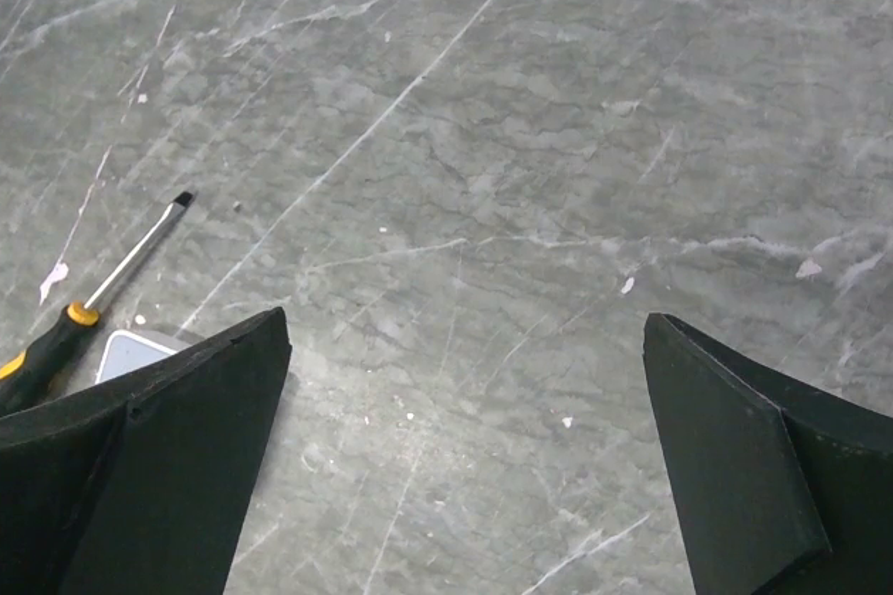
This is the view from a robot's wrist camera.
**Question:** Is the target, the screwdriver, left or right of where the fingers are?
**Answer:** left

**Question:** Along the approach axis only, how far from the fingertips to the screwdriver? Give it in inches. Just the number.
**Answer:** 3.5

